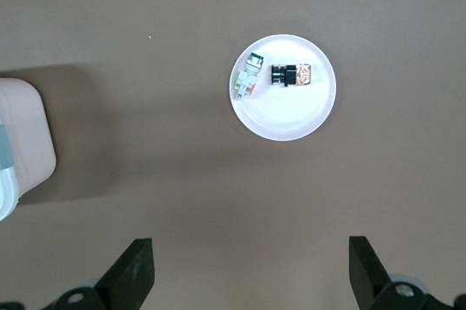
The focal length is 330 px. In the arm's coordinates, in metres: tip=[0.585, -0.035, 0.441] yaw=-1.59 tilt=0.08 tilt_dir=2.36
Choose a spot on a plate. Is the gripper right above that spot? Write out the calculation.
Plate: at (281, 112)
Going straight down, the gripper lands at: (278, 112)
Error right in the image ≈ 0.006 m
Error up in the image ≈ -0.001 m
Image right, in the arm's axes = (cos(yaw), sin(yaw)) = (cos(-1.59), sin(-1.59)) = (-0.019, -1.000)
Image up, in the arm's axes = (-sin(yaw), cos(yaw)) = (1.000, -0.019)
Move = error right × image right + error up × image up = 0.006 × (-0.019, -1.000) + (-0.001) × (1.000, -0.019) = (-0.001, -0.006) m
Goal = tip + move = (0.585, -0.035) + (-0.001, -0.006) = (0.584, -0.041) m
Distance to move = √((-0.001)² + (-0.006)²) = 0.006 m
Lined up (within 0.02 m)? 0.006 < 0.02, so yes
